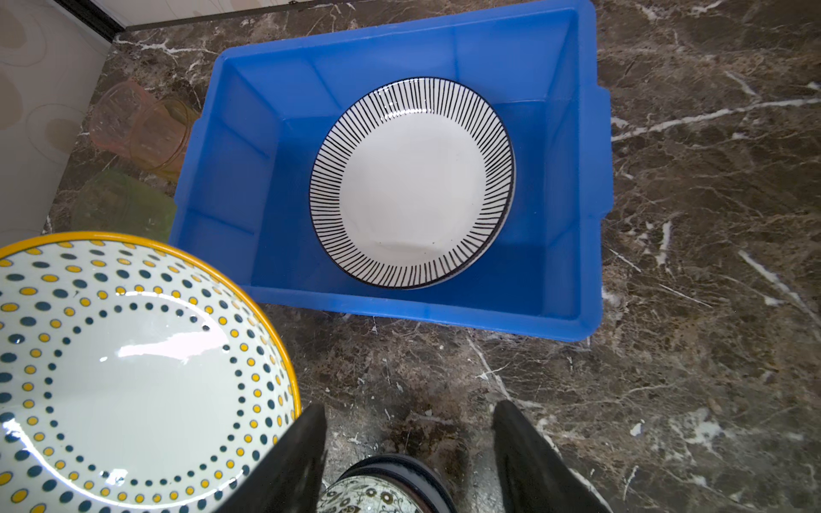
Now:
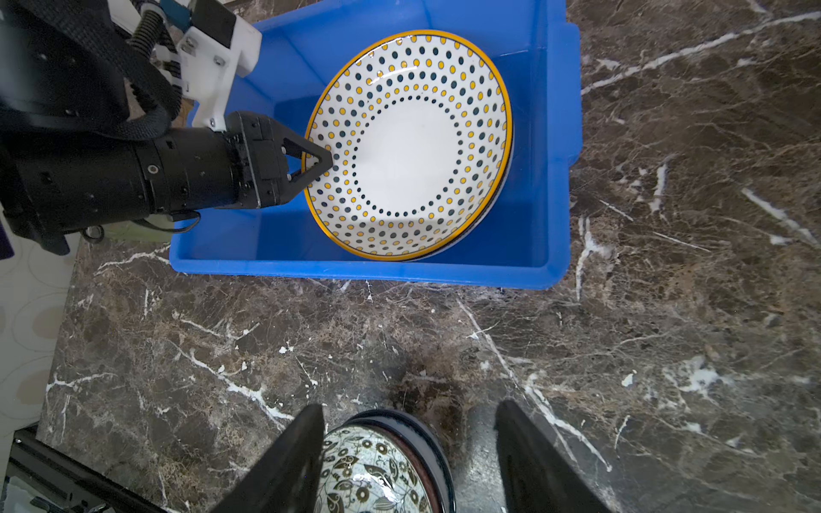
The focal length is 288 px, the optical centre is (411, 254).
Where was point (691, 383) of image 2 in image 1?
[696, 435]
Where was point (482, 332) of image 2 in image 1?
[492, 373]
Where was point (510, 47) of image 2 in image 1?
[528, 95]
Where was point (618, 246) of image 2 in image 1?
[627, 295]
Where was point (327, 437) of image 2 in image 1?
[332, 489]
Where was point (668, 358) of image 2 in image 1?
[674, 409]
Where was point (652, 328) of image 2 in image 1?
[659, 379]
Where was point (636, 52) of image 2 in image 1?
[643, 115]
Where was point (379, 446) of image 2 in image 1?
[383, 495]
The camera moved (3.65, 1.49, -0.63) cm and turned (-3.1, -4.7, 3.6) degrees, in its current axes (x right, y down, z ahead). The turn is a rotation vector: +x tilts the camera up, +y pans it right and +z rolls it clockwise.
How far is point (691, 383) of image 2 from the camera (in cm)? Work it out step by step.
Match in image 1: (696, 435)
Lens distortion: small, but non-square pixels can throw off triangulation
Depth by eye ≈ 22.0 cm
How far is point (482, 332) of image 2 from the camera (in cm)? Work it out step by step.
Match in image 1: (492, 373)
Lens distortion: small
Without the rotation = (492, 373) rotated by (3.1, 4.7, -3.6) degrees = (523, 352)
Disparity in x = 523 - 482 = 41 px
Pixels from centre = 523 - 411 = 112 px
Depth = (focal length * move right - pixels from centre * move ahead) / disparity = (288 * 3.65 - 112 * (-0.63)) / 41 = (1051.2 - (-70.56)) / 41 = 1121.76 / 41 = 27.4 cm
